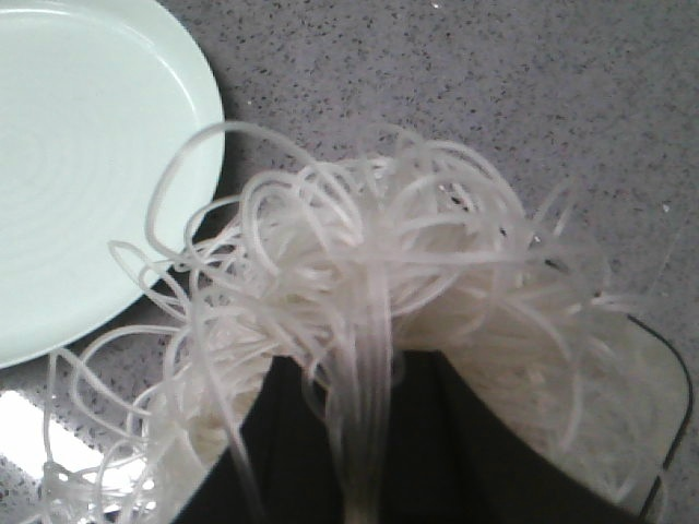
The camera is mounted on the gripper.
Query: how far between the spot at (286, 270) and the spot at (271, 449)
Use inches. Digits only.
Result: 2.0
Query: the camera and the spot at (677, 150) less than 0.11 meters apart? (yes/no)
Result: no
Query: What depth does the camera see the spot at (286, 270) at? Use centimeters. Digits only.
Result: 12.6
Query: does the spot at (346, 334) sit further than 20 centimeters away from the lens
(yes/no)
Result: no
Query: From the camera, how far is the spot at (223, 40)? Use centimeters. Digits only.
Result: 25.8
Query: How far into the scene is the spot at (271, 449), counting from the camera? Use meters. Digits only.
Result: 0.081
